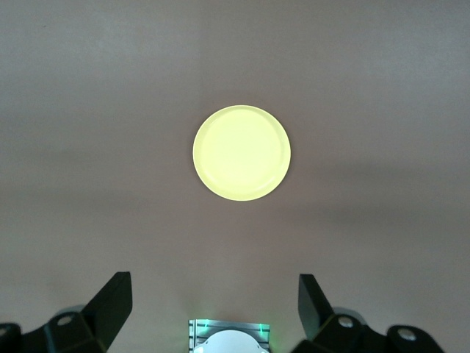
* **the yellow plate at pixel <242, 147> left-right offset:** 1.0 in to the right.
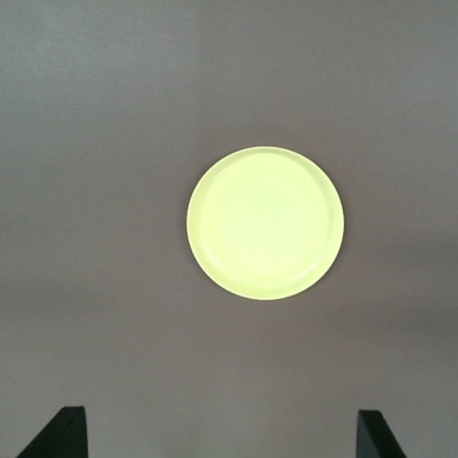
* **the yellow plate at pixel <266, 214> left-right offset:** 1.0 in to the right.
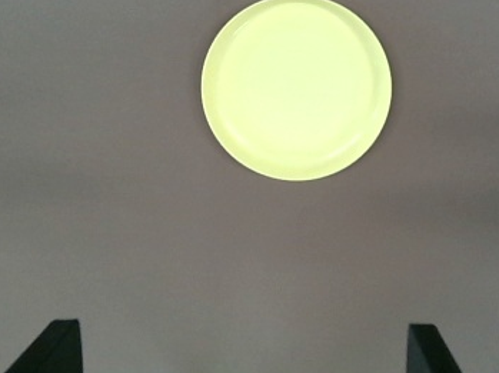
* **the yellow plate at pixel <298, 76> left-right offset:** 1.0 in to the right.
